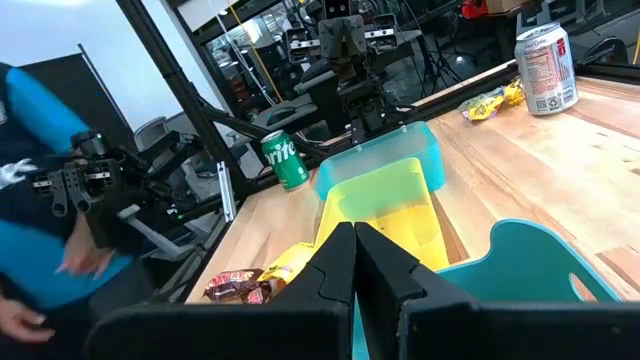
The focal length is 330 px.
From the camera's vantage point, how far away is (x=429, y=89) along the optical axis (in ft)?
11.121

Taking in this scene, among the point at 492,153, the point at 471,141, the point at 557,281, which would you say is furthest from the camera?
the point at 471,141

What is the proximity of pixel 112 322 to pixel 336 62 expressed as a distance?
0.574 metres

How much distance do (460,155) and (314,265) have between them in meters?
0.494

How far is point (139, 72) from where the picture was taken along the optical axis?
3.154 meters

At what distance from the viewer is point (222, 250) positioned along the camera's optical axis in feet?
1.985

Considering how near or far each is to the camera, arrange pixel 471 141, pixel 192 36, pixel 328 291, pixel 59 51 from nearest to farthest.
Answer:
pixel 328 291
pixel 471 141
pixel 59 51
pixel 192 36

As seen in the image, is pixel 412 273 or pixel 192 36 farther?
pixel 192 36

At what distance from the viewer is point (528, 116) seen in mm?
524

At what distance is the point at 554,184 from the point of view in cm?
36.0

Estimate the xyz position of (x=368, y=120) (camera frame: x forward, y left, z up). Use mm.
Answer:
(719, -94, 133)

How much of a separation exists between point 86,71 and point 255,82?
160.9 cm

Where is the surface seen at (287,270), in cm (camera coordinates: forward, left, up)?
(36.1, 4.3, -10.0)

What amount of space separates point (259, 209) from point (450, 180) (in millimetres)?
403

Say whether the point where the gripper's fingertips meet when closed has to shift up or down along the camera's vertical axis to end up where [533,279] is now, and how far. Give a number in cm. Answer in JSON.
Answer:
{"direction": "down", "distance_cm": 5.1}

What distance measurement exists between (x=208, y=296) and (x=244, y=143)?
477 mm

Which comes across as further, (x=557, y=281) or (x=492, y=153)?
(x=492, y=153)

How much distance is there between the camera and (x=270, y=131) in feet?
2.511

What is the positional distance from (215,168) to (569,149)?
31.47 inches

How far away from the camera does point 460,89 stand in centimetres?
75.3

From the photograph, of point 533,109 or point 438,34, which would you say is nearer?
point 533,109

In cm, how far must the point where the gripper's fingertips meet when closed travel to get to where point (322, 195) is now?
36.8

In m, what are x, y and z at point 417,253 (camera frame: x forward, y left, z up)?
(0.272, -0.077, -0.061)

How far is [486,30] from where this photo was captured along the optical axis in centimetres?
257.7

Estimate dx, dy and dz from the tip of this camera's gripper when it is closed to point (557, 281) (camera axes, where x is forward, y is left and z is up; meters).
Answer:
(0.095, -0.137, -0.046)

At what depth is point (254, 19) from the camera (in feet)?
11.076

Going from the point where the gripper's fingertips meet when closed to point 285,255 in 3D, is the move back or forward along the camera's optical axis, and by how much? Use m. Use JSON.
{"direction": "forward", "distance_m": 0.281}
